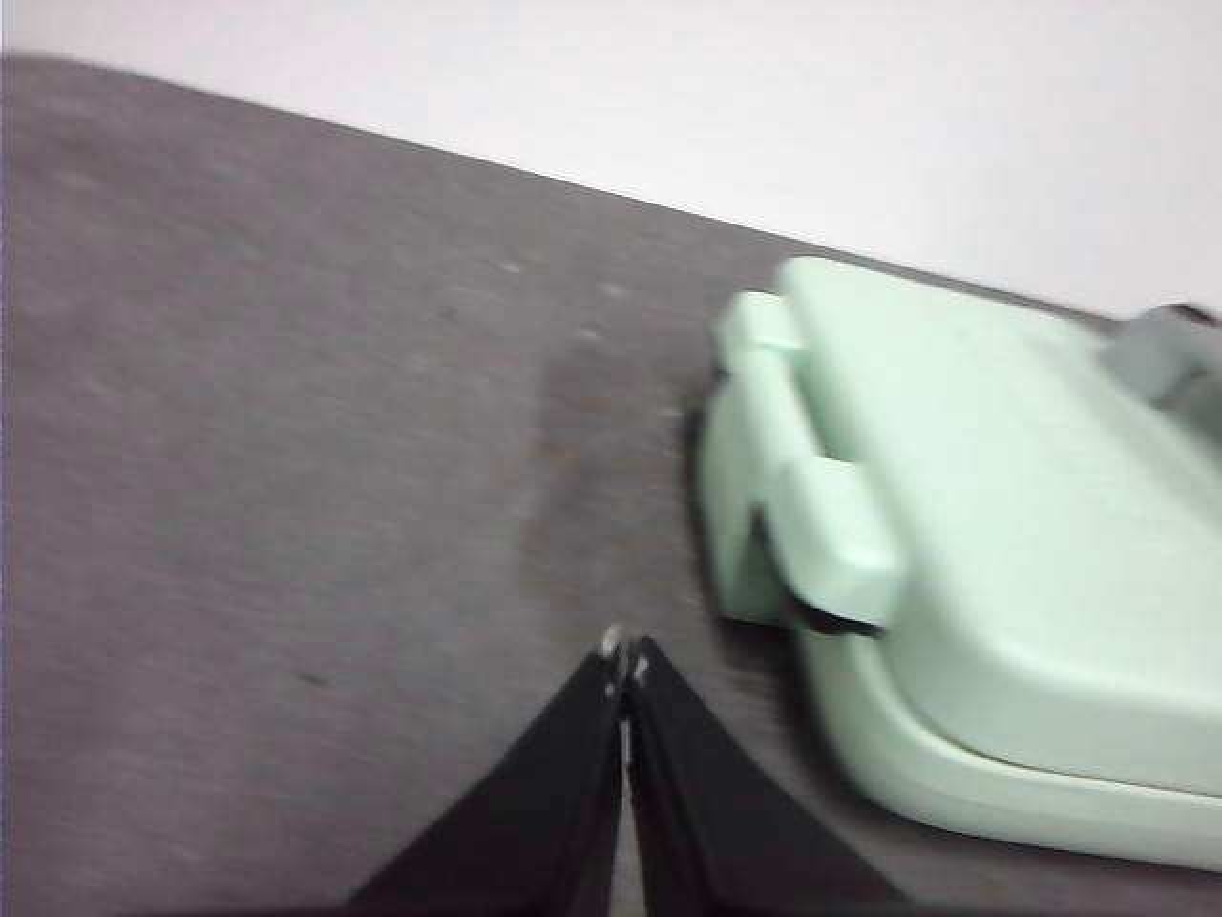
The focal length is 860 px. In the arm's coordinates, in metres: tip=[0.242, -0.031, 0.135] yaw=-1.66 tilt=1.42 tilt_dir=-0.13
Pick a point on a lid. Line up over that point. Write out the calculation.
Lid: pixel (1051, 497)
Spot straight below the gripper: below the picture
Gap right in the picture ≈ 0.137 m
Gap up in the picture ≈ 0.130 m
Picture right, in the arm's axes = (cos(yaw), sin(yaw)) = (cos(-1.66), sin(-1.66)) = (-0.089, -0.996)
Picture up, in the arm's axes = (-sin(yaw), cos(yaw)) = (0.996, -0.089)
Move = gap right × picture right + gap up × picture up = 0.137 × (-0.089, -0.996) + 0.130 × (0.996, -0.089) = (0.117, -0.148) m
New position = tip + move = (0.242, -0.031) + (0.117, -0.148) = (0.359, -0.179) m
Length of the move = √(0.117² + (-0.148)²) = 0.189 m
Already lined up (within 0.02 m)? 0.189 ≥ 0.02, so no
